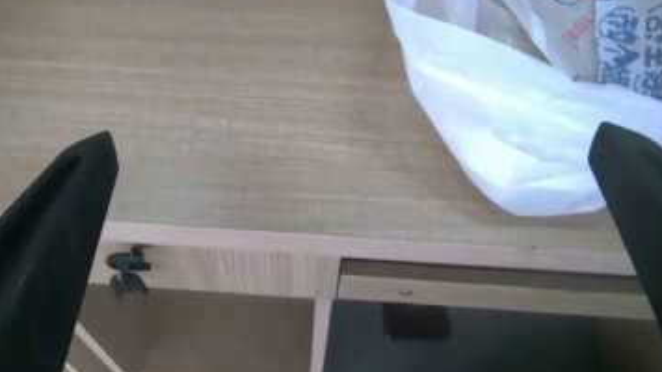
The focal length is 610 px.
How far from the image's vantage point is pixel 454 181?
407mm

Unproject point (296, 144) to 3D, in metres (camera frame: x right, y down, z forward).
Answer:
(-0.024, -0.028, 0.413)

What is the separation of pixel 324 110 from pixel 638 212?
0.33 m

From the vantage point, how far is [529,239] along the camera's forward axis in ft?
1.27

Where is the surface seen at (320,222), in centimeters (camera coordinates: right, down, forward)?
(-0.7, 2.3, 38.3)

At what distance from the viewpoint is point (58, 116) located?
0.41 metres

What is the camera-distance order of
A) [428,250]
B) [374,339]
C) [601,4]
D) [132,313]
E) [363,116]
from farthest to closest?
[374,339]
[132,313]
[601,4]
[363,116]
[428,250]

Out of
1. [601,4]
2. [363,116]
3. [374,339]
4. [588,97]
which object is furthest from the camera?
[374,339]

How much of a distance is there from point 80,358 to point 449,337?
61.0 cm

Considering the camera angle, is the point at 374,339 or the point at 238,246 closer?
the point at 238,246

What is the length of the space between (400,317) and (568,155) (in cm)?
75.1

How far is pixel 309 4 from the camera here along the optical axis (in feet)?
1.60

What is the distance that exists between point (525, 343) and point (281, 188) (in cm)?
82.4

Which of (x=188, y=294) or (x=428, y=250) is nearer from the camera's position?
(x=428, y=250)

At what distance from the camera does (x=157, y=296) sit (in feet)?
3.06

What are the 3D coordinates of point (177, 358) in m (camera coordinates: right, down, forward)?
(-0.230, 0.257, 0.895)

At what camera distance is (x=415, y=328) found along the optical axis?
1074 millimetres

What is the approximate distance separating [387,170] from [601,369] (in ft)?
2.77

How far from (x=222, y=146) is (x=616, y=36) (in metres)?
0.31

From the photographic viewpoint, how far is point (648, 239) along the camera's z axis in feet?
0.37

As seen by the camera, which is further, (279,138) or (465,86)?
(279,138)

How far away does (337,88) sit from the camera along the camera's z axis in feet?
1.45

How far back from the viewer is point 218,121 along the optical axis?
41.8 cm
